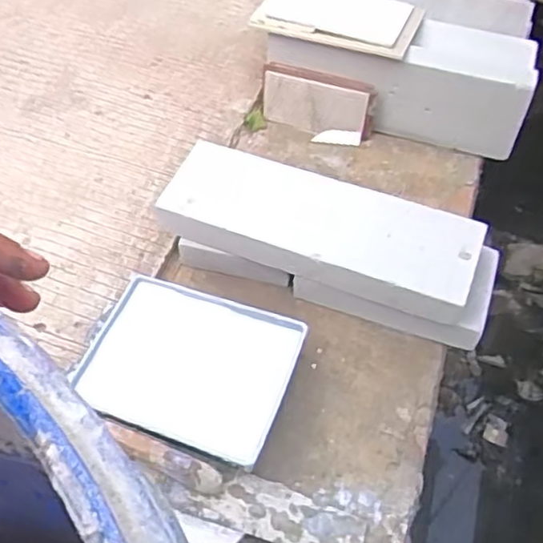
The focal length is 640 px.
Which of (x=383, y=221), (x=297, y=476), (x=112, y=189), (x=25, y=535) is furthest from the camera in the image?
(x=112, y=189)

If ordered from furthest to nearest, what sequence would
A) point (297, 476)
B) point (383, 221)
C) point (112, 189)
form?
1. point (112, 189)
2. point (383, 221)
3. point (297, 476)

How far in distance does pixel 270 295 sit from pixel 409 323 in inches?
10.91

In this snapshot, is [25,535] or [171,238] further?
[171,238]

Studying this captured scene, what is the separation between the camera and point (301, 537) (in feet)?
3.259

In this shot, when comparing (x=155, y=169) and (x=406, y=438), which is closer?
(x=406, y=438)

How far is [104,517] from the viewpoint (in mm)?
169

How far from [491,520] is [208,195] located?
100.4 centimetres

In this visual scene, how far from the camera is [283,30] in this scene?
144.7 centimetres

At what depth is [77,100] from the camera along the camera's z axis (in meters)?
1.567

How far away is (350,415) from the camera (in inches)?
44.75

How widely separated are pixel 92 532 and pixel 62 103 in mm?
1541

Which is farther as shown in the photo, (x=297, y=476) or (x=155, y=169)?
(x=155, y=169)

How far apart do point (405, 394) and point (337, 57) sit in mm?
762

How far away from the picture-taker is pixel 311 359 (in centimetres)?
119.4

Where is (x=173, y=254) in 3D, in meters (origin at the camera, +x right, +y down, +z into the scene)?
(-0.196, -0.034, 1.275)

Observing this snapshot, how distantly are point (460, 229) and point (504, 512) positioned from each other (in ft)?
2.462

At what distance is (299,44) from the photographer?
1453mm

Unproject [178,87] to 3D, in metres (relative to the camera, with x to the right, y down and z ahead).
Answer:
(-0.232, -0.461, 1.597)

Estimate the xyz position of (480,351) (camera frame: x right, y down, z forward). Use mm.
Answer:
(581, 223, 1781)

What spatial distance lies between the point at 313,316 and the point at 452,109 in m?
0.593

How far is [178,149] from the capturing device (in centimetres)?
146.0

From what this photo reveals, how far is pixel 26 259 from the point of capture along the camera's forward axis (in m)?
0.246
